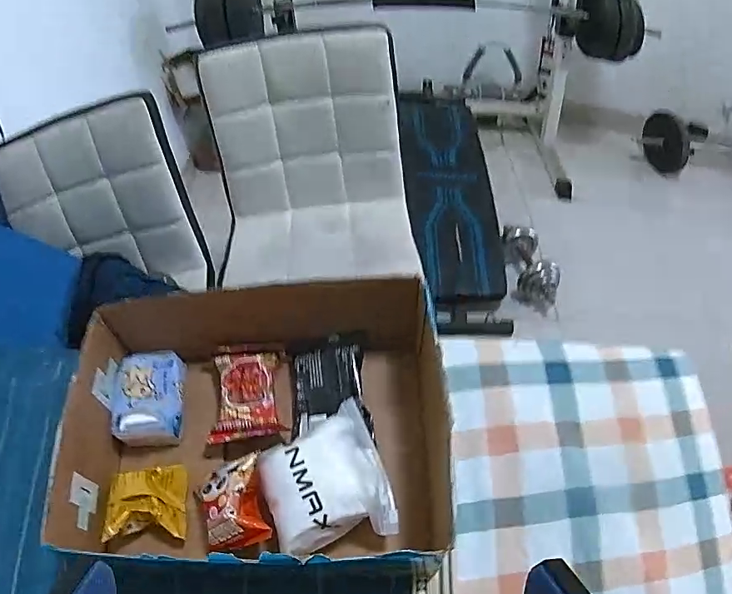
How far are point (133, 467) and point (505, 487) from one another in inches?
15.22

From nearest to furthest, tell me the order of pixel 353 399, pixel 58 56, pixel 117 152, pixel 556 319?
pixel 353 399 < pixel 117 152 < pixel 58 56 < pixel 556 319

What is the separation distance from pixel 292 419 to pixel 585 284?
4.456ft

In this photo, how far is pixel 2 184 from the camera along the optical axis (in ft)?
2.843

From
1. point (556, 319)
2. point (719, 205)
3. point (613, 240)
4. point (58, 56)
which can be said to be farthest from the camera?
point (719, 205)

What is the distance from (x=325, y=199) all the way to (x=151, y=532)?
904 mm

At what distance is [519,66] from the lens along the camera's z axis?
6.489ft

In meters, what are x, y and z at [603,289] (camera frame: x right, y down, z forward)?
(0.785, -0.060, 1.585)

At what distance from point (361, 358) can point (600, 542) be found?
0.996 ft

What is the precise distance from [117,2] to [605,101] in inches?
80.33

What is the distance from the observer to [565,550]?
414 millimetres

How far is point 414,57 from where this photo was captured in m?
1.992

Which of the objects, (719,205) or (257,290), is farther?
(719,205)

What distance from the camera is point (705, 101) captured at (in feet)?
6.627

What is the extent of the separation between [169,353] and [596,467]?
0.469m

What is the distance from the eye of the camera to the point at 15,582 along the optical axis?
392mm

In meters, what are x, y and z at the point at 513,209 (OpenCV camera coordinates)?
(0.541, -0.341, 1.837)

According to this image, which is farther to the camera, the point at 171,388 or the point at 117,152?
the point at 117,152

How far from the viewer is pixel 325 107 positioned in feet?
3.456

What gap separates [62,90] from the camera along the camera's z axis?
113.5cm

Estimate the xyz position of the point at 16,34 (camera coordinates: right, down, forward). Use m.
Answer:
(-0.790, -0.701, 0.911)

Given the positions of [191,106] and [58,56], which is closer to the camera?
[58,56]

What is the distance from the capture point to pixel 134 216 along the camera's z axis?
100.5cm
